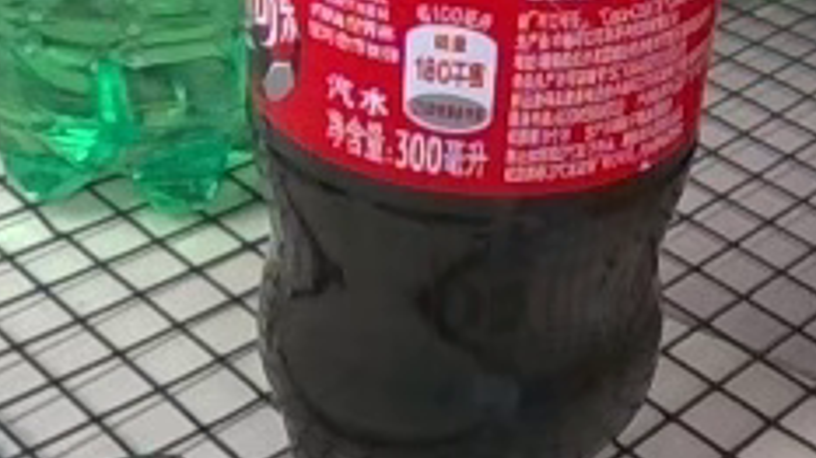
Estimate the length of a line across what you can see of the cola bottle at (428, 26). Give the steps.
Actual span ≈ 6.1 cm
Endpoints: (253, 26), (712, 26)
Span in pixels = 712 - 253 = 459 px
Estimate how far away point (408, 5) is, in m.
0.167
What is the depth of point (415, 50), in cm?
17.0
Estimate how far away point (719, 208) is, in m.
0.312
